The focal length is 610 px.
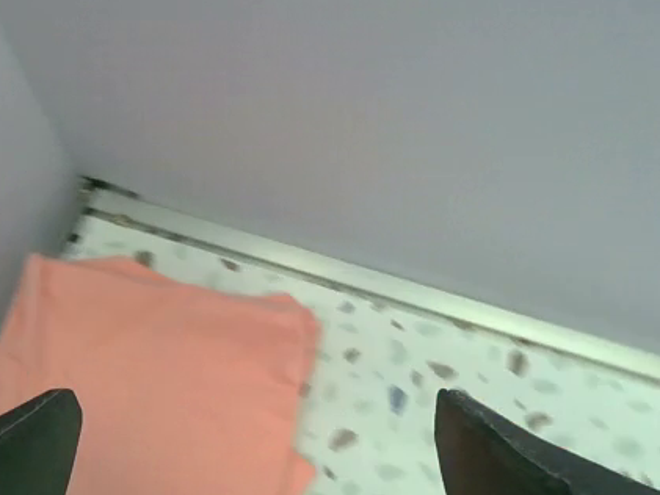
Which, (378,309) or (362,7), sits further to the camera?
(378,309)

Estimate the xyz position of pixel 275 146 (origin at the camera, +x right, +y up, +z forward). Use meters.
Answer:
(-0.038, 0.068, 0.423)

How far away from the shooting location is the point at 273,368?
45.4cm

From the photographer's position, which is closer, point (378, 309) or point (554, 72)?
point (554, 72)

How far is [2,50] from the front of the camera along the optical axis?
0.413 metres

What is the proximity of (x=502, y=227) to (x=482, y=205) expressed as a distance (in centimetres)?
2.7

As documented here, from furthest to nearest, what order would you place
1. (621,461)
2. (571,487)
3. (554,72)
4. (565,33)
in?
(621,461) → (554,72) → (565,33) → (571,487)

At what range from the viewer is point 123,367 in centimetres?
44.2

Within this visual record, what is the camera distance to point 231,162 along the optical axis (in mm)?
456

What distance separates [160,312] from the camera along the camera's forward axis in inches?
18.30

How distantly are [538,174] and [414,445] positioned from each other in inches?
8.63

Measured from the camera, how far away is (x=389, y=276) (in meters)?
0.525

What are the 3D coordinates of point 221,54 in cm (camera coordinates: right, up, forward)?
(-6.3, 11.1, 35.9)

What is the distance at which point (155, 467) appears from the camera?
410 mm

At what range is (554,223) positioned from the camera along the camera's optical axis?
1.320ft

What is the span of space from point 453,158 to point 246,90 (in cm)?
13.2

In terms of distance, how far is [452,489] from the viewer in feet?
0.431

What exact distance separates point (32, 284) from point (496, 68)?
1.198 ft

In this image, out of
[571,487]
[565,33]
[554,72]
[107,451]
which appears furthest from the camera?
[107,451]

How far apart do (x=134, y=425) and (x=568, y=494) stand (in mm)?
392

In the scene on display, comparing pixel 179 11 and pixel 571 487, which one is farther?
pixel 179 11

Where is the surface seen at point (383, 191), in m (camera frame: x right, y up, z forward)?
(0.036, 0.038, 0.430)

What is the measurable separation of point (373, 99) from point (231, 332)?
0.686 feet
